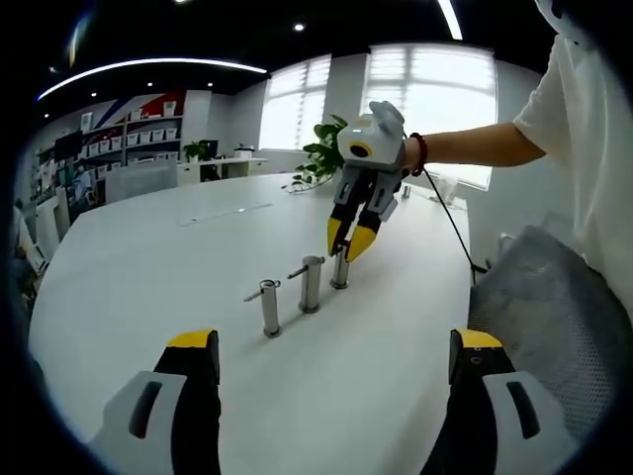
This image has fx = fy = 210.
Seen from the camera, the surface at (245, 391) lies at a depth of 5.0 inches.
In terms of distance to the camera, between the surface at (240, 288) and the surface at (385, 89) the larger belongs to the surface at (385, 89).
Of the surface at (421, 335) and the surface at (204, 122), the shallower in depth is the surface at (421, 335).
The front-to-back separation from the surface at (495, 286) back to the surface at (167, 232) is 4.5 inches.
